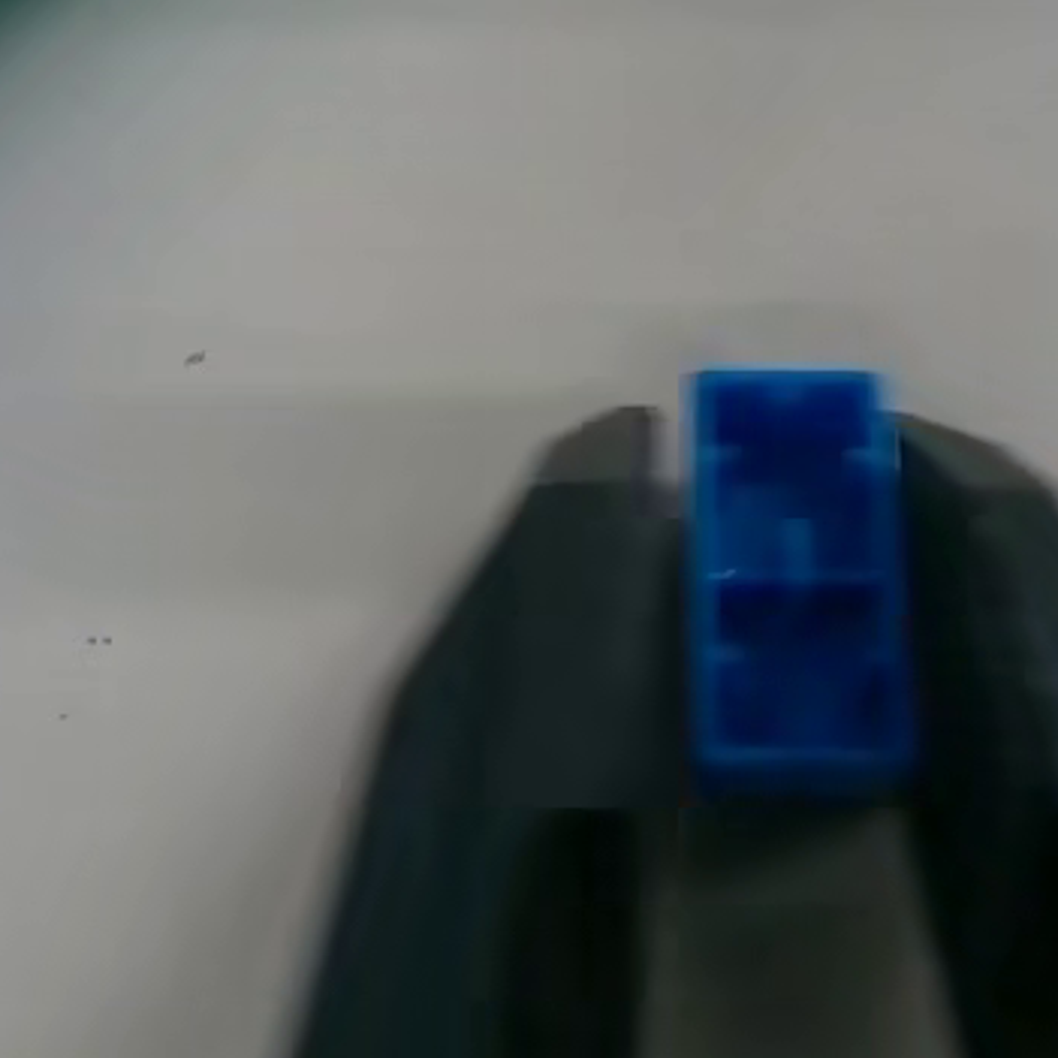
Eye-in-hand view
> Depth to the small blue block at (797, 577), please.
~84 millimetres
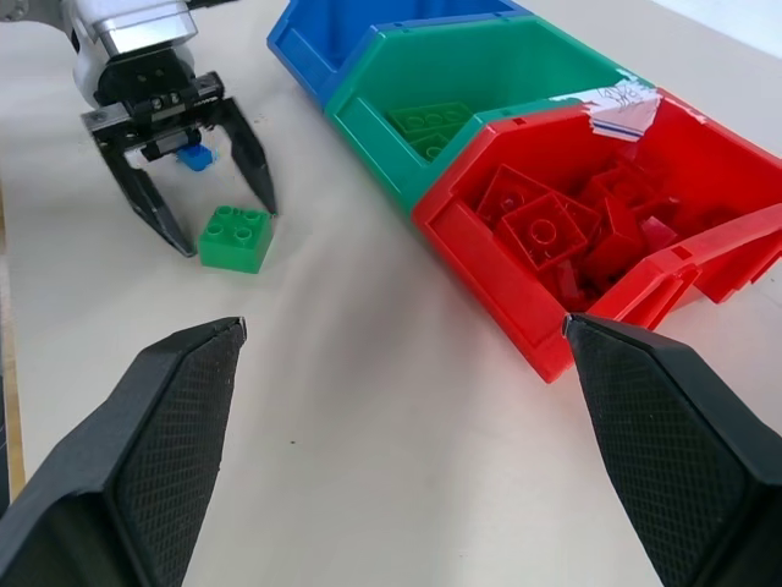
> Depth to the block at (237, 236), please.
~257 millimetres
